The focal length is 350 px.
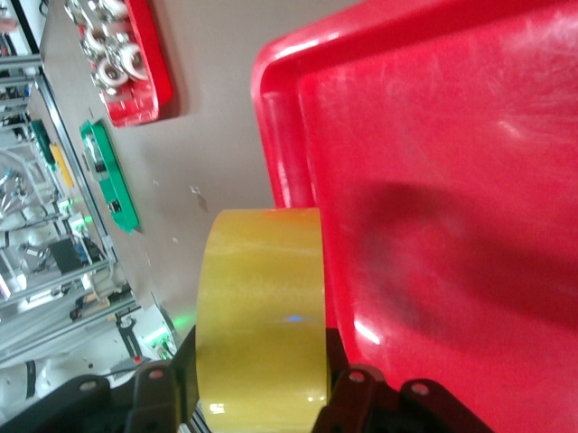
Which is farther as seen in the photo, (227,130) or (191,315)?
(191,315)

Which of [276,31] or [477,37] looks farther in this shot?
[276,31]

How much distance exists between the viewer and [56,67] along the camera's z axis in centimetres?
120.1

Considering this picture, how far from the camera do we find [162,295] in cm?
111.4

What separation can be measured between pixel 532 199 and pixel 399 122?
0.275 feet

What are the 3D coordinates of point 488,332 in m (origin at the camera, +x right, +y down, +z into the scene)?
(0.121, 0.071, 0.214)

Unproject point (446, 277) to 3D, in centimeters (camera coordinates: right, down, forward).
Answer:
(10.0, 3.8, 22.4)

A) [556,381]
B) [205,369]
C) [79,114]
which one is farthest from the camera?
[79,114]

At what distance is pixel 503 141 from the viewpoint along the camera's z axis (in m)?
0.170

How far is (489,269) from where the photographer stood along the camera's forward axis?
7.84 inches

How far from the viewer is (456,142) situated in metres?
0.189

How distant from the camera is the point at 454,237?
209mm

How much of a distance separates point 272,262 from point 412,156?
12.3 centimetres

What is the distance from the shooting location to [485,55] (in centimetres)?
16.2

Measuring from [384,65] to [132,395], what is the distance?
0.204 m

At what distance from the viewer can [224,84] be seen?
1.188 feet

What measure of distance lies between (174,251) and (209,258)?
67.6 cm

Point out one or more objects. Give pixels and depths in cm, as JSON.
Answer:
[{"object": "tape", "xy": [262, 308], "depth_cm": 13.0}]
